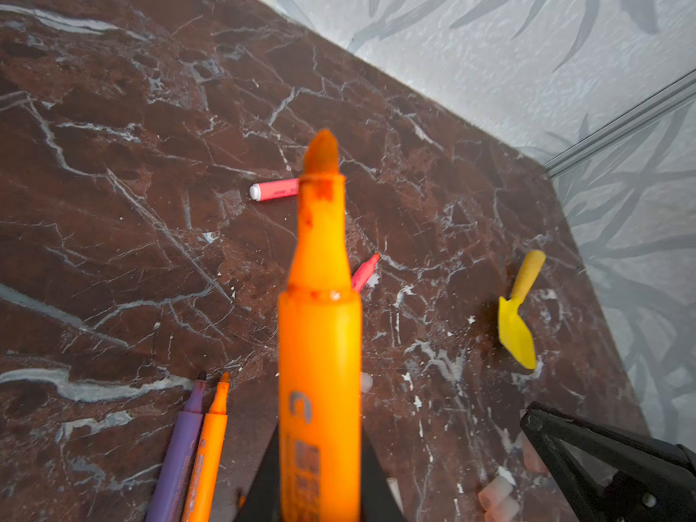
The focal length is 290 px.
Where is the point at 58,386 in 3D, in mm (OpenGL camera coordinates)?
(-176, -71, -162)

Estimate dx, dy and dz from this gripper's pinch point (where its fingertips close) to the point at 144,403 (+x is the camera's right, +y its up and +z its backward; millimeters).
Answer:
(-125, -38, -89)

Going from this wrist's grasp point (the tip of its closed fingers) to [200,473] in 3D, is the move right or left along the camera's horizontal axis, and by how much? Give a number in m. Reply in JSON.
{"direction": "left", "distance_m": 0.030}

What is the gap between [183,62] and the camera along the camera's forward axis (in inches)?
11.58

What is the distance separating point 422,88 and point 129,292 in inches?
23.53

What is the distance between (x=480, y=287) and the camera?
0.432 metres

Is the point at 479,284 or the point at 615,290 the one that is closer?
the point at 479,284

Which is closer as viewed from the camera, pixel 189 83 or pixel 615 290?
pixel 189 83

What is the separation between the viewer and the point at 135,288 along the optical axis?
20.1cm

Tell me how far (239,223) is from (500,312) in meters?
0.339

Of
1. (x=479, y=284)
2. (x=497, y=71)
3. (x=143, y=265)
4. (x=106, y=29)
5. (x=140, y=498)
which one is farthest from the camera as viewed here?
(x=497, y=71)

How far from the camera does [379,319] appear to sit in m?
0.315

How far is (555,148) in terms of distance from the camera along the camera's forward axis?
76.7cm

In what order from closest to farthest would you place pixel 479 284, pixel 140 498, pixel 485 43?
pixel 140 498 < pixel 479 284 < pixel 485 43

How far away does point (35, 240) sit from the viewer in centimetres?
17.8

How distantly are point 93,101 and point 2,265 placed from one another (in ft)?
0.478

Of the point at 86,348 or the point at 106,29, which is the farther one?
the point at 106,29

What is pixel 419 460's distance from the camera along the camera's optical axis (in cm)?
28.1

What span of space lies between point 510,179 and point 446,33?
0.928 ft

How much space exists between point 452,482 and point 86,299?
0.232m

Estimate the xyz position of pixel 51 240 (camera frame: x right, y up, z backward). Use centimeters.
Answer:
(-20.4, 1.3, -18.3)

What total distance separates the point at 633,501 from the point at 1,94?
19.55 inches

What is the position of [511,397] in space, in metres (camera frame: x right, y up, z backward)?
(0.200, -0.158, -0.383)

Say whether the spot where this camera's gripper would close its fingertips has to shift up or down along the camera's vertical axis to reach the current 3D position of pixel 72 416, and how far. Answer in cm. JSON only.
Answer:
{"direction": "down", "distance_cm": 3.7}

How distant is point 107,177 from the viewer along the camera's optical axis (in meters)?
0.216

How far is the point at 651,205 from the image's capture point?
2.148 ft

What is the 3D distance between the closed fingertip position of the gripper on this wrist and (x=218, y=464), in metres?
0.135
